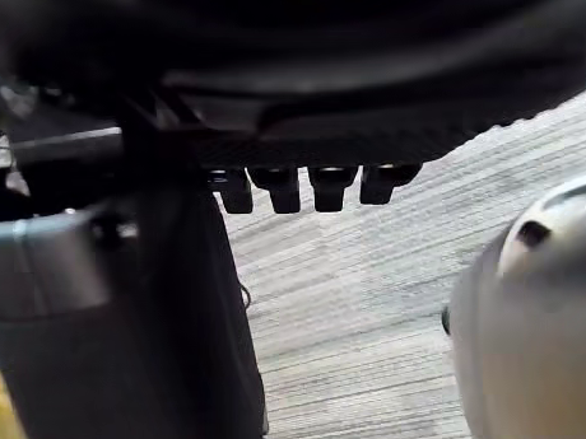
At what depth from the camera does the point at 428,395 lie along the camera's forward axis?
0.51 m

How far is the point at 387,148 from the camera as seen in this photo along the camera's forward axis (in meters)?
0.07

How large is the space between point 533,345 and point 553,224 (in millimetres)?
37

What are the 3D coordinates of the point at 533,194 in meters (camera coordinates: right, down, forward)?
(0.310, -0.032, 0.505)

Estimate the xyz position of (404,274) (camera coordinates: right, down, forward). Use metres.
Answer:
(0.159, 0.078, 0.542)

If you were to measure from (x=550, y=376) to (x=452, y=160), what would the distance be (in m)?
0.49

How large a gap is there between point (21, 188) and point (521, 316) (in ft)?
0.40

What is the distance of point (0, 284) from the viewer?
0.04m

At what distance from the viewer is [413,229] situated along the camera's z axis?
549 mm

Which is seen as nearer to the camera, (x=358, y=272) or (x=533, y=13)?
(x=533, y=13)

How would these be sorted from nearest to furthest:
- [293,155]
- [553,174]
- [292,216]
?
[293,155] < [553,174] < [292,216]

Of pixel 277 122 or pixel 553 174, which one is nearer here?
pixel 277 122

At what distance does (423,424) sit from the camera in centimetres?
50.2

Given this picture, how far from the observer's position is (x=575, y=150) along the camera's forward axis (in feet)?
1.63

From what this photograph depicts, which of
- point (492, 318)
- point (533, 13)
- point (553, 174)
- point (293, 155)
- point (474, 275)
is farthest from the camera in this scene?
point (553, 174)

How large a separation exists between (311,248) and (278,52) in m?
0.56

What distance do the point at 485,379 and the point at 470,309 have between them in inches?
0.99

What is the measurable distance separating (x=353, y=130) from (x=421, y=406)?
1.802ft

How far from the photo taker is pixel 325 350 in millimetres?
566

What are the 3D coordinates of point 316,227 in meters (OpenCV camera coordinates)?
(0.037, 0.012, 0.604)

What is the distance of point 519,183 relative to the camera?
51.3 cm

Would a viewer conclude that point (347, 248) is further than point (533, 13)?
Yes

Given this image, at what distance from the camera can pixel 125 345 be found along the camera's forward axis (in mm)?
43
